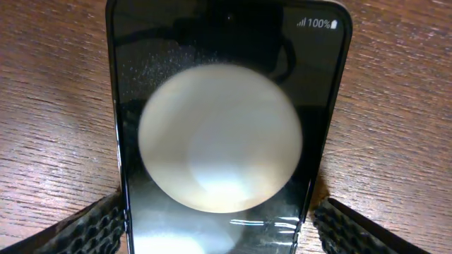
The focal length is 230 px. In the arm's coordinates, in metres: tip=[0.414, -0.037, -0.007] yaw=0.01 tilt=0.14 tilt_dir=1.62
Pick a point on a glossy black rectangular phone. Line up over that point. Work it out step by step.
Glossy black rectangular phone: at (205, 46)
Spot straight below the gripper: (224, 208)
Error right in the picture ≈ -0.005 m
Error up in the picture ≈ 0.063 m
Picture right, in the arm's axes = (cos(yaw), sin(yaw)) = (cos(0.01), sin(0.01)) = (1.000, 0.010)
Picture up, in the arm's axes = (-sin(yaw), cos(yaw)) = (-0.010, 1.000)
Move = error right * picture right + error up * picture up = -0.005 * (1.000, 0.010) + 0.063 * (-0.010, 1.000) = (-0.006, 0.063) m
New position = tip + move = (0.414, -0.037) + (-0.006, 0.063) = (0.408, 0.026) m
Length of the move = sqrt((-0.006)^2 + 0.063^2) = 0.063 m
Lined up before moving (within 0.02 m)? 0.063 >= 0.02, so no
